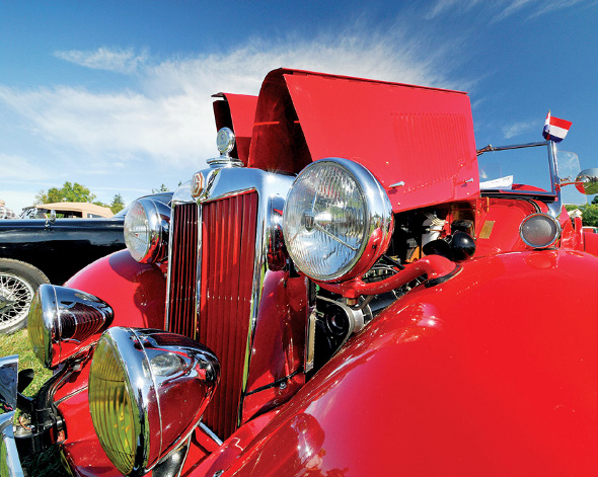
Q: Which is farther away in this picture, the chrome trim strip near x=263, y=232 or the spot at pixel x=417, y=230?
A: The spot at pixel x=417, y=230
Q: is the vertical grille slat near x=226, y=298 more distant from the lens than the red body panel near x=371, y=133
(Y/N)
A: N
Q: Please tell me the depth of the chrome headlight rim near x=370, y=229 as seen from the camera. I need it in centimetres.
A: 64.4 centimetres
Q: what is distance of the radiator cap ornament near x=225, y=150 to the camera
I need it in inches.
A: 43.2 inches
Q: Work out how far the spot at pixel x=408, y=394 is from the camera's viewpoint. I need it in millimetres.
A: 540 millimetres
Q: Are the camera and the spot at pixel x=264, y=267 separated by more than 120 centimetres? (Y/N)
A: N
